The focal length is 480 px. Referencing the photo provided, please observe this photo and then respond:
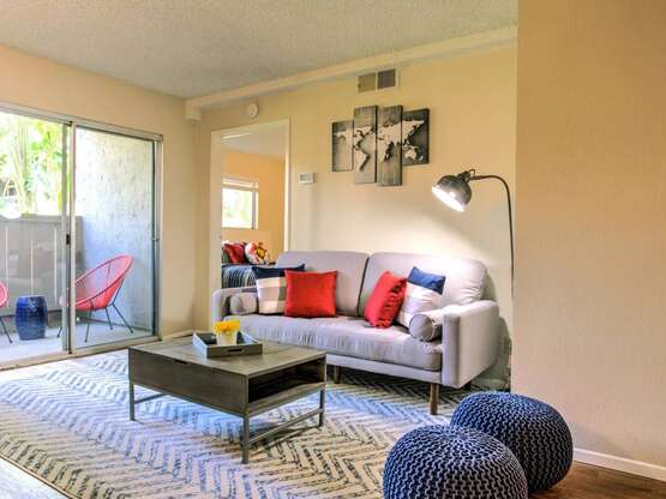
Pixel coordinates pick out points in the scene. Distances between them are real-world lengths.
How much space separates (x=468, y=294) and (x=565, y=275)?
105cm

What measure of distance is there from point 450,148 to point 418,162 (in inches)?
10.7

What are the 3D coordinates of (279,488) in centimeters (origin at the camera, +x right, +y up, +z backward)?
(-22, -99, -198)

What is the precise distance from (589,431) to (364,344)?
4.35ft

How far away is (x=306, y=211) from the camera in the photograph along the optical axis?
4.43 m

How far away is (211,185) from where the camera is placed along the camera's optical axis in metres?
5.13

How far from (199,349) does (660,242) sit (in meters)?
2.25

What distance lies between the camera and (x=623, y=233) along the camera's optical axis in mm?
2163

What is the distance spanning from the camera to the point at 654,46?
2091 millimetres

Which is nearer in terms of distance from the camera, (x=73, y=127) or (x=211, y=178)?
(x=73, y=127)

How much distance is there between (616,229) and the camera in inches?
85.7

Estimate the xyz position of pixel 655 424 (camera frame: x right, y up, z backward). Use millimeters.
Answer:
(1386, -750, -2101)

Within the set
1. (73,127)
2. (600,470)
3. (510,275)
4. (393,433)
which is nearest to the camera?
(600,470)

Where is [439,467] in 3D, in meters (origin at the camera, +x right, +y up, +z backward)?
(0.34, -0.68, -1.53)

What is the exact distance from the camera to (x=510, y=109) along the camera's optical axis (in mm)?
3438

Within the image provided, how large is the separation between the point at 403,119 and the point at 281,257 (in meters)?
1.57

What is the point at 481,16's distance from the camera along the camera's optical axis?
3165mm

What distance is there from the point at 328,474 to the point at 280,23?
280 centimetres

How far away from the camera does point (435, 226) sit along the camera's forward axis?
3758mm

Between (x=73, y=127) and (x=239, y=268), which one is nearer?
(x=73, y=127)

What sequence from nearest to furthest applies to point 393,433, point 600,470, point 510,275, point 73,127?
point 600,470
point 393,433
point 510,275
point 73,127

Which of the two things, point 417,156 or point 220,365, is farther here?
point 417,156

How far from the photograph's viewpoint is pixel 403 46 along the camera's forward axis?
3665 mm
